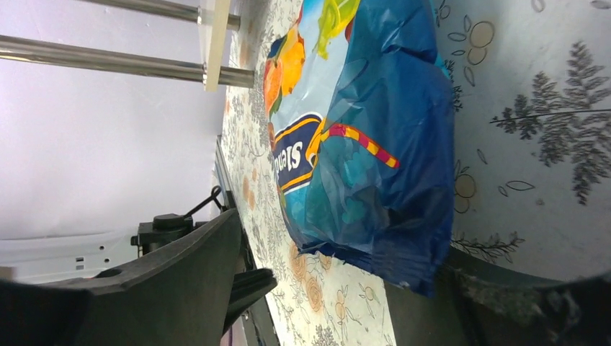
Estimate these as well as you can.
### gripper goes 3.7cm forward, fingertips short of the blue Slendy candy bag located at (357, 86)?
nope

### With the blue Slendy candy bag located at (357, 86) as the goal, is the required motion of the silver leg located at (21, 50) to the left or to the right in the image?
right

### camera-relative depth of the blue Slendy candy bag located at (357, 86) versus the silver leg located at (21, 50): farther or closer?
closer

